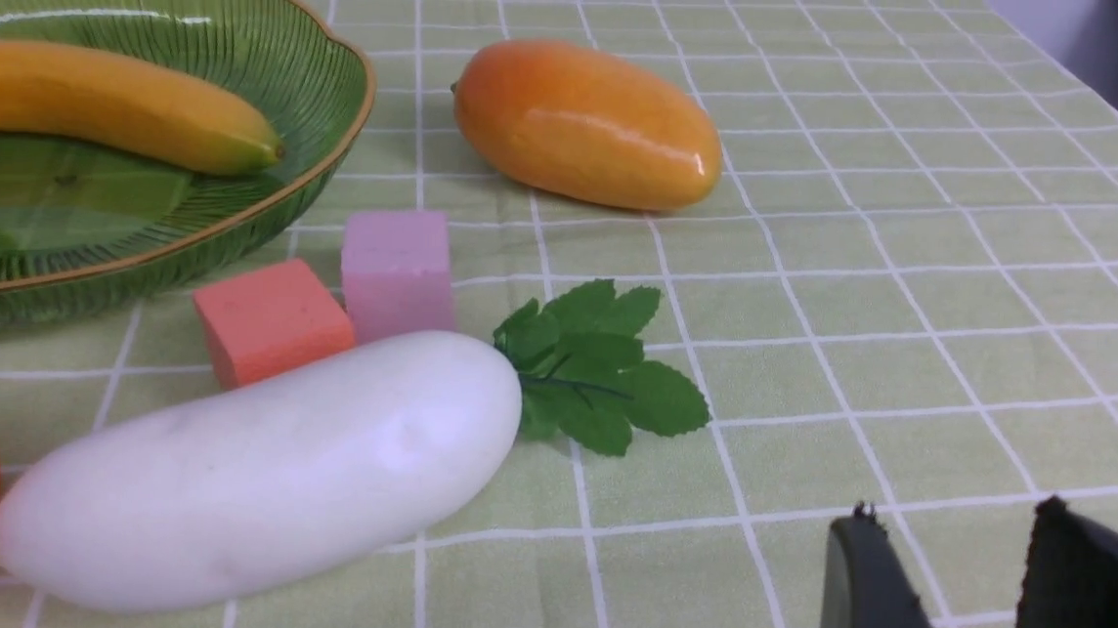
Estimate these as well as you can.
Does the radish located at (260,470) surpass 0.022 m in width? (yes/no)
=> yes
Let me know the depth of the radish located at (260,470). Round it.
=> 0.20 m
